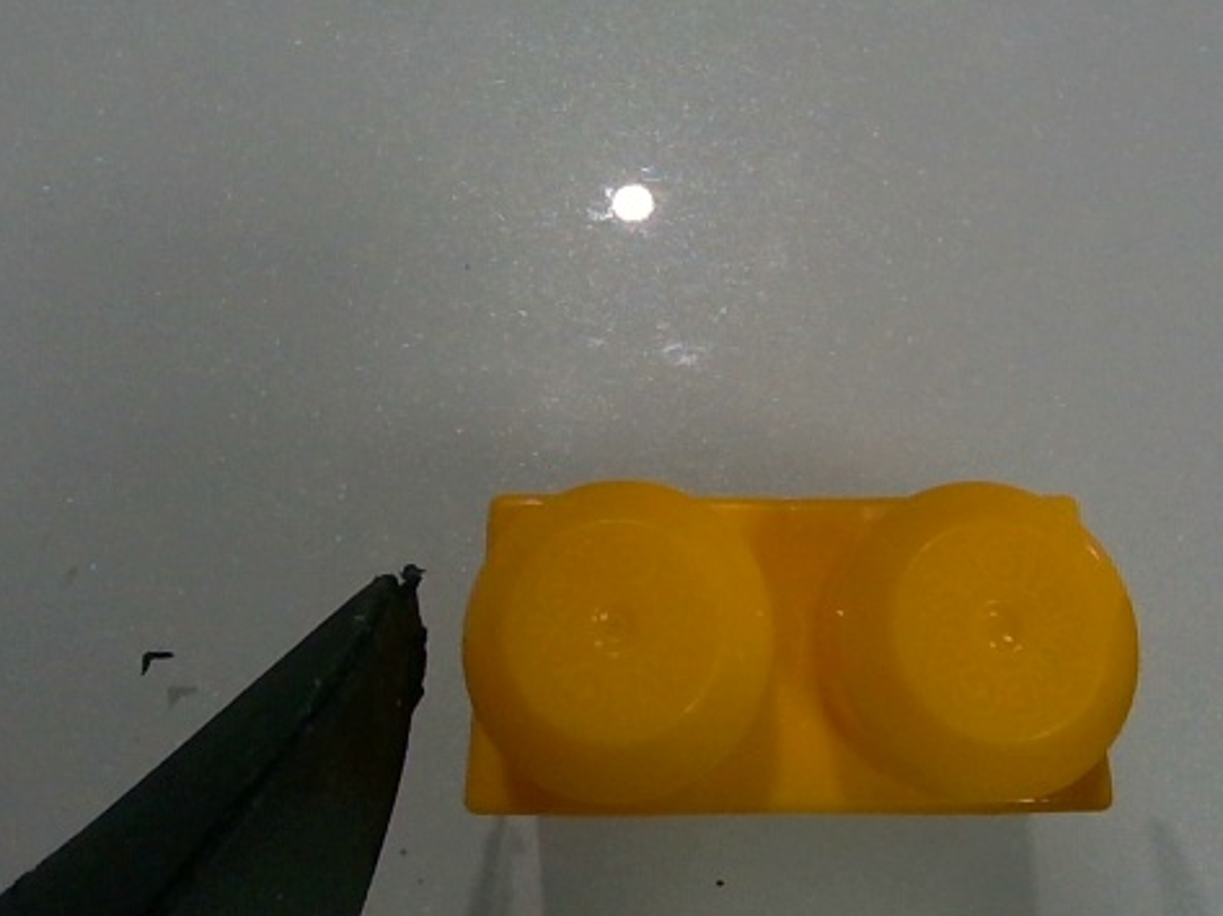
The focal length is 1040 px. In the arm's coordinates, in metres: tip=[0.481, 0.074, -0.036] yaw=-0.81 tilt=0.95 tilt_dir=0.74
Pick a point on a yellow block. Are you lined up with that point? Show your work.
Yellow block: pixel (797, 650)
Going straight down, the gripper lands at: (808, 558)
Gap right in the picture ≈ -0.003 m
Gap up in the picture ≈ -0.010 m
Picture right, in the arm's axes = (cos(yaw), sin(yaw)) = (cos(-0.81), sin(-0.81)) = (0.689, -0.724)
Picture up, in the arm's axes = (-sin(yaw), cos(yaw)) = (0.724, 0.689)
Move = gap right * picture right + gap up * picture up = -0.003 * (0.689, -0.724) + (-0.010) * (0.724, 0.689) = (-0.009, -0.005) m
Goal = tip + move = (0.481, 0.074) + (-0.009, -0.005) = (0.472, 0.069) m
Distance to move = sqrt((-0.009)^2 + (-0.005)^2) = 0.010 m
Lined up (within 0.02 m)? 0.010 < 0.02, so yes
